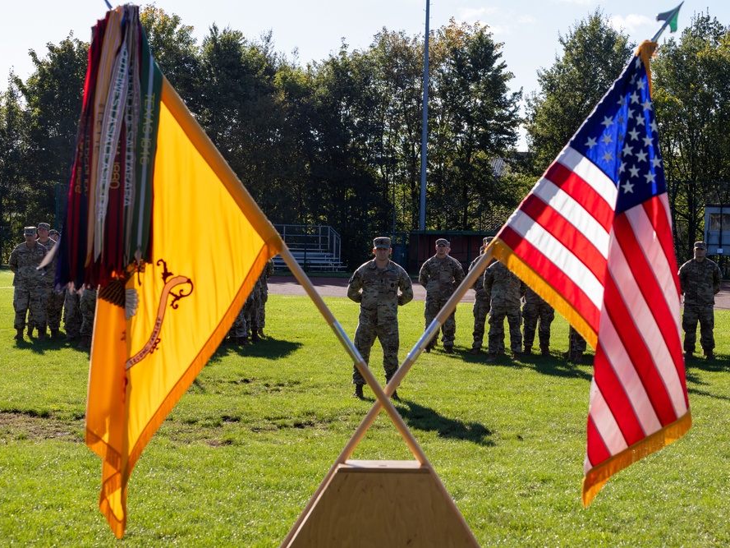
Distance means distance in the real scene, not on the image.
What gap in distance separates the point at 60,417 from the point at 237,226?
680 cm

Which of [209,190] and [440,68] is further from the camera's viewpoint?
[440,68]

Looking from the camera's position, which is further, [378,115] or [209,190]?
[378,115]

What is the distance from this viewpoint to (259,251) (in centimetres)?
471

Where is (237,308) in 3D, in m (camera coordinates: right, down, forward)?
(-0.72, 0.19, 4.67)

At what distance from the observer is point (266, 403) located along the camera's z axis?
11.5m

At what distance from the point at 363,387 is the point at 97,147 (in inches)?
345

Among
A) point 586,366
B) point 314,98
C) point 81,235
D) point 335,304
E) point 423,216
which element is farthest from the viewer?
point 314,98

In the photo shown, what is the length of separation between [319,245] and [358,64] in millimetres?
13158

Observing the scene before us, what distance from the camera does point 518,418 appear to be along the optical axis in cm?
1083

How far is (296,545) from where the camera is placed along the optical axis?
389 cm

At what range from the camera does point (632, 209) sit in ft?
14.9

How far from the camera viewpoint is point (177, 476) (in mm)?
7978

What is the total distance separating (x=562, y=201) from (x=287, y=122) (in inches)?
1809

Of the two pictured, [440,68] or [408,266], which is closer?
[408,266]

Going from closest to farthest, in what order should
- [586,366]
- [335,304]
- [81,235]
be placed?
1. [81,235]
2. [586,366]
3. [335,304]

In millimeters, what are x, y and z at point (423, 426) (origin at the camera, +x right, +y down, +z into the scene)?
(725, 1898, 10278)

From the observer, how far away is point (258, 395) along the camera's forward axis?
12.2m

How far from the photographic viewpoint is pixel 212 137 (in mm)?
46907

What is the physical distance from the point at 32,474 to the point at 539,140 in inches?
1822

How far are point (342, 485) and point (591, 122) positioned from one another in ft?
8.29

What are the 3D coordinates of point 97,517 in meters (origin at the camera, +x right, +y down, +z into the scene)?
(-2.19, 1.99, 6.83)

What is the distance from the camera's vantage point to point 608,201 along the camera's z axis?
4.75 metres
